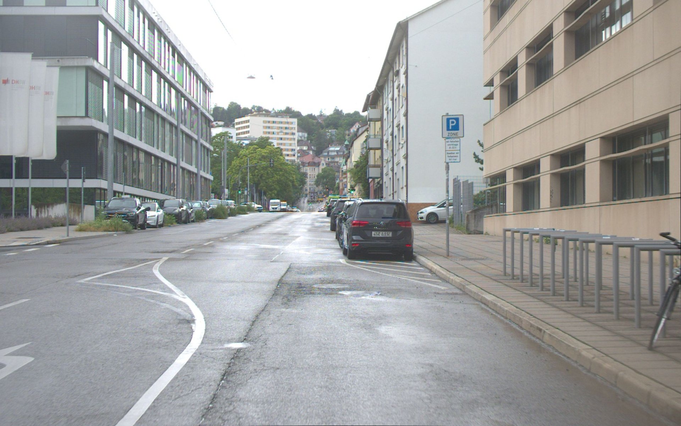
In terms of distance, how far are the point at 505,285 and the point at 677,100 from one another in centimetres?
770

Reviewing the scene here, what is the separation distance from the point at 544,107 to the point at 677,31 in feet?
53.7

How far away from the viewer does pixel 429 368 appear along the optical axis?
11241 millimetres

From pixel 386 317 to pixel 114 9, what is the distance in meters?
64.1

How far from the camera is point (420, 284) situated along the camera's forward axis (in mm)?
22360

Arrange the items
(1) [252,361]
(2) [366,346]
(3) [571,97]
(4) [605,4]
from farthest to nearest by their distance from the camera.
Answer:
1. (3) [571,97]
2. (4) [605,4]
3. (2) [366,346]
4. (1) [252,361]

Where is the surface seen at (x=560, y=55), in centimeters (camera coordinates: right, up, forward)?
(787, 538, 4300)

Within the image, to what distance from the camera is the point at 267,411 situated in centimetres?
889

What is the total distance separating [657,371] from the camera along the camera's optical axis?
1024cm

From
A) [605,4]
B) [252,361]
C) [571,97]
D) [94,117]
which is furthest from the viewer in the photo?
[94,117]

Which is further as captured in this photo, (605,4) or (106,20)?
(106,20)

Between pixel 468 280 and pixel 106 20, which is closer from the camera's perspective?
pixel 468 280

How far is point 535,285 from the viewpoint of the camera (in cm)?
2050

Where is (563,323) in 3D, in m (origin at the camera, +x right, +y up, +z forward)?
(2.65, -1.34, 14.25)

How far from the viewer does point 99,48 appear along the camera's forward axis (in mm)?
74465

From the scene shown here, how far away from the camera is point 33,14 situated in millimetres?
76925

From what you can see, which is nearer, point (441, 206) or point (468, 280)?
point (468, 280)

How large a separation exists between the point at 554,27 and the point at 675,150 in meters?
13.2

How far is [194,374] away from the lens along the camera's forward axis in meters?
10.7

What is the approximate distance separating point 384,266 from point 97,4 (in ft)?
174

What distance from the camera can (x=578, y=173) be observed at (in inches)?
1552

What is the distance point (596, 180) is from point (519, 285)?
13988 millimetres

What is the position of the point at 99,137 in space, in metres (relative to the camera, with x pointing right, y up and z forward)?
(-15.13, 4.46, 76.99)
